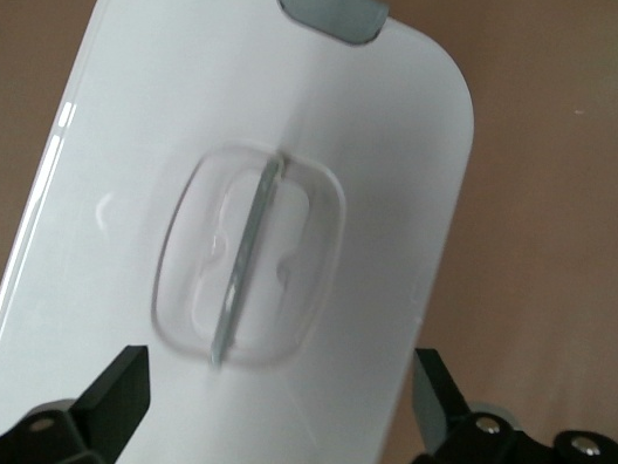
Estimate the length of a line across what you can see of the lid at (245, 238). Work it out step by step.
Physical size ≈ 23.7 cm
Endpoints: (36, 174), (427, 295)
Size in pixels = √((427 − 36)² + (295 − 174)²) = 409 px
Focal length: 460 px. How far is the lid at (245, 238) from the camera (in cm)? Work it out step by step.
Distance from the camera = focal length × physical size / size in pixels = 460 × 23.7 / 409 = 26.7 cm
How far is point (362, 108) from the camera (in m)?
0.278
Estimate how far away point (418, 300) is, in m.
0.290
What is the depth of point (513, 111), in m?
0.470
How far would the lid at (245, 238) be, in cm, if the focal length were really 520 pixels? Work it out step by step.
Distance from the camera = focal length × physical size / size in pixels = 520 × 23.7 / 409 = 30.1 cm
